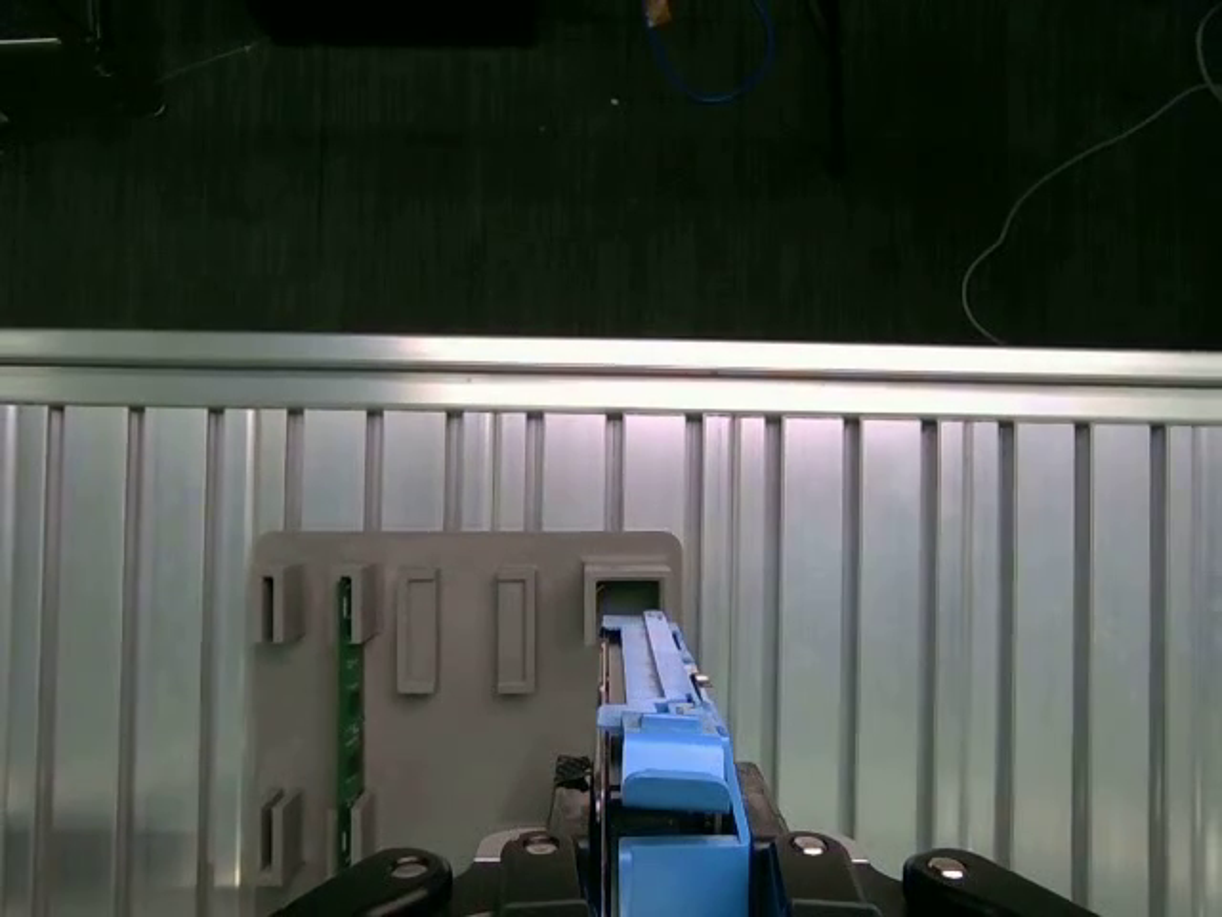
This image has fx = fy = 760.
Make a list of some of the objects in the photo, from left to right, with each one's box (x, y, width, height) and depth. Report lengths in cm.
1. gray plastic tray: [244, 533, 438, 382]; 36.2 cm
2. green circuit board: [336, 577, 29, 292]; 34.8 cm

